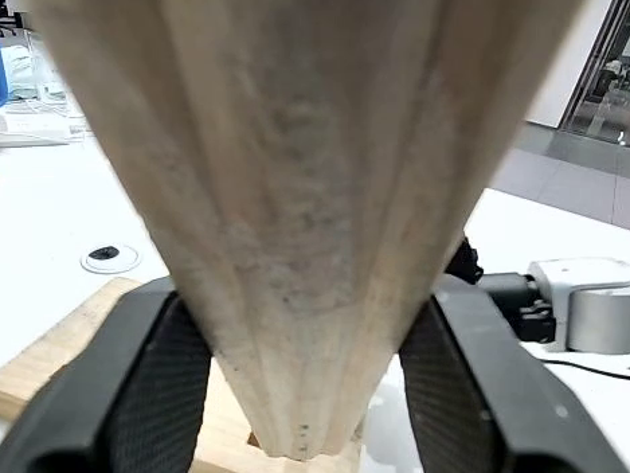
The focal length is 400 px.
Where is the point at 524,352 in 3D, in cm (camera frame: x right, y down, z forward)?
(3.1, 1.8, 6.2)

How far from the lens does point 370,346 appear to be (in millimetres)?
78

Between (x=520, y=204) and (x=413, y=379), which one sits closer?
(x=413, y=379)

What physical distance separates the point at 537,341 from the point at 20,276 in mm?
432

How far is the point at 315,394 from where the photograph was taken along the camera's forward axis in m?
0.092

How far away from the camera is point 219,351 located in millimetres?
83

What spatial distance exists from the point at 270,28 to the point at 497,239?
24.09 inches

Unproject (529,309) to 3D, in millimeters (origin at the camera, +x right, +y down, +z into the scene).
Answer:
(134, 46, 259)

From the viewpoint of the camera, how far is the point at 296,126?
4.4 centimetres

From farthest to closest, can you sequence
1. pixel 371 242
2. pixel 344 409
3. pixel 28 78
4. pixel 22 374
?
pixel 28 78
pixel 22 374
pixel 344 409
pixel 371 242

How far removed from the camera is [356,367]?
85 mm

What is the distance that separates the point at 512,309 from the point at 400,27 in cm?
26.0

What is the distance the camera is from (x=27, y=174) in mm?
570

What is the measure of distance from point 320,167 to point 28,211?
551mm

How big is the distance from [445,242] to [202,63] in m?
0.040

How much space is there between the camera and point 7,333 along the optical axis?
31.0cm

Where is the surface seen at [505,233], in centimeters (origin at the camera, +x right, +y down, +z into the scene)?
(28.0, -0.4, 61.2)

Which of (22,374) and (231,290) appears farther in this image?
(22,374)

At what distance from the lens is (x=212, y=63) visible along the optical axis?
0.132ft

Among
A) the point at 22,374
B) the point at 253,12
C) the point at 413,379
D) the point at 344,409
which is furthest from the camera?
the point at 22,374

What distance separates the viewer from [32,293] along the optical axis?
1.160ft

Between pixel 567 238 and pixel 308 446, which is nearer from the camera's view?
pixel 308 446

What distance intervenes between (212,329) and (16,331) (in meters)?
0.327
